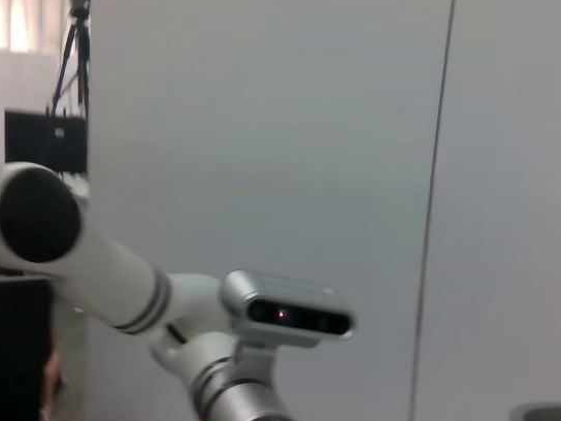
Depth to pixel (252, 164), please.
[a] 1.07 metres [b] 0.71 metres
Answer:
b
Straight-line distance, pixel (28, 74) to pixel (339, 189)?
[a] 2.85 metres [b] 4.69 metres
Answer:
a
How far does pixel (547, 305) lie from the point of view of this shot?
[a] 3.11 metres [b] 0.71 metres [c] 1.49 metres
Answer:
b
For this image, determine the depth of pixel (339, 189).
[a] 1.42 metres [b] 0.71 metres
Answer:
b
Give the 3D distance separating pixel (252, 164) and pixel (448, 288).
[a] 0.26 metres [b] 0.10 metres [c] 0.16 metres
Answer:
a
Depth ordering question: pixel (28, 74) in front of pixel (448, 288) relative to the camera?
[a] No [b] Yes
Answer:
a
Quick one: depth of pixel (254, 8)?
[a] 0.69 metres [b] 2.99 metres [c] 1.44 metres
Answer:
a
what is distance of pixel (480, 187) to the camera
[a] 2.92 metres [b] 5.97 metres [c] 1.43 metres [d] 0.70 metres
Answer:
d
